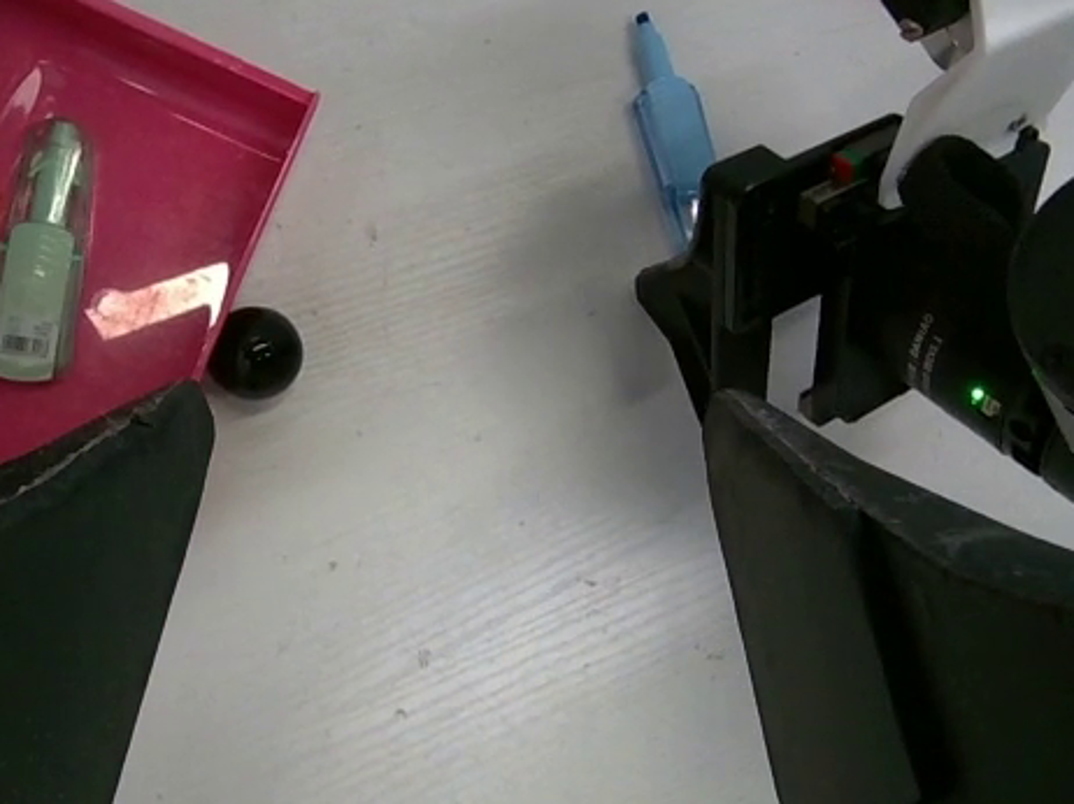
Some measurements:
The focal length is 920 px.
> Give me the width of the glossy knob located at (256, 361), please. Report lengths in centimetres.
Edge to edge, the glossy knob located at (256, 361) spans 2.7 centimetres.
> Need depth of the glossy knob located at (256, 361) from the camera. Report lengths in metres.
The glossy knob located at (256, 361) is at a depth of 0.286 metres.
